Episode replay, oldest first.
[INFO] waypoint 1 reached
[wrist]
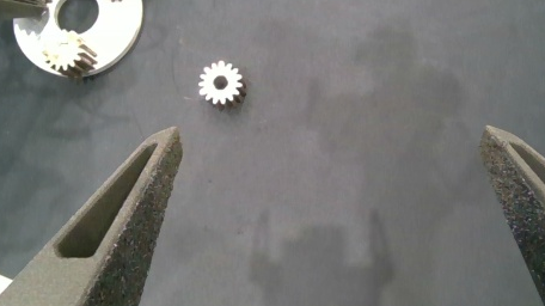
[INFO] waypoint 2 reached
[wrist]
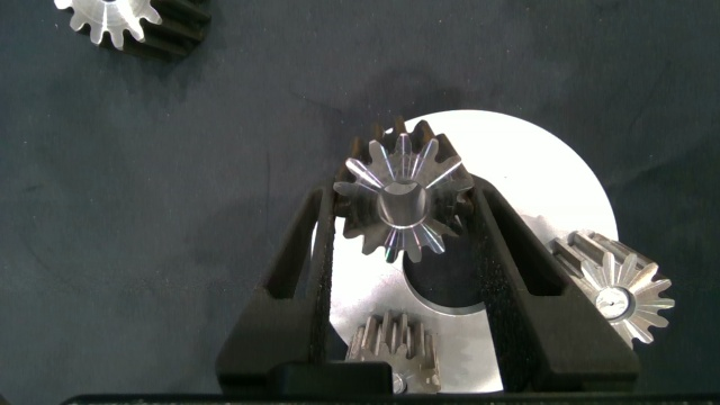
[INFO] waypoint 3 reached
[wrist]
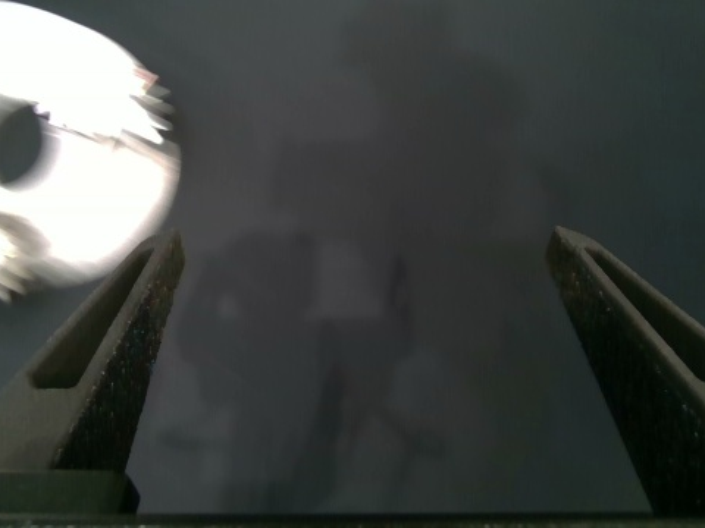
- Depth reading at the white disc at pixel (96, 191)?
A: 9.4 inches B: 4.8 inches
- A
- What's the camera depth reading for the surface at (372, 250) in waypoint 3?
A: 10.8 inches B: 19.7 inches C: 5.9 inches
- A
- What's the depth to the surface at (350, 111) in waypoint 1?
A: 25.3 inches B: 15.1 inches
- B
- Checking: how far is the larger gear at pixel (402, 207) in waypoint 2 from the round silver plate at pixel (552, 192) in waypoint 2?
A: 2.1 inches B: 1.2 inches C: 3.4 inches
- C
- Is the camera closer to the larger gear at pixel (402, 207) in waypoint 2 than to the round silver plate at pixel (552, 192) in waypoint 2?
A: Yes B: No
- A
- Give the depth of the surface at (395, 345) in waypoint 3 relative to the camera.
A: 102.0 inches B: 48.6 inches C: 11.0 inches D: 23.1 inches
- C
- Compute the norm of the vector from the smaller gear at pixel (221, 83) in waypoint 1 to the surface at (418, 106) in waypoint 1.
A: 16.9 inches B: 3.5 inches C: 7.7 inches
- C
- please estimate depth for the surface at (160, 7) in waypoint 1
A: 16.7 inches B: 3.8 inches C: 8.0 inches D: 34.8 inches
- A
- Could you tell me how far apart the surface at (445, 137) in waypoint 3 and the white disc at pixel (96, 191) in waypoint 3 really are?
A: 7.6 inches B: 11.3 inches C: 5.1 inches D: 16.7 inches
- A
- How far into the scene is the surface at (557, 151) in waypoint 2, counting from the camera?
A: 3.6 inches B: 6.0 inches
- B
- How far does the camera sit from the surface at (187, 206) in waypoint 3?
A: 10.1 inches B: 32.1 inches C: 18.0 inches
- A
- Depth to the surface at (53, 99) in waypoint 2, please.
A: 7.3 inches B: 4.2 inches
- A
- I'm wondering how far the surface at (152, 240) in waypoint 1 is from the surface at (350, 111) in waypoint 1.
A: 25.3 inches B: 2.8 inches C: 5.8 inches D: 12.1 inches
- D
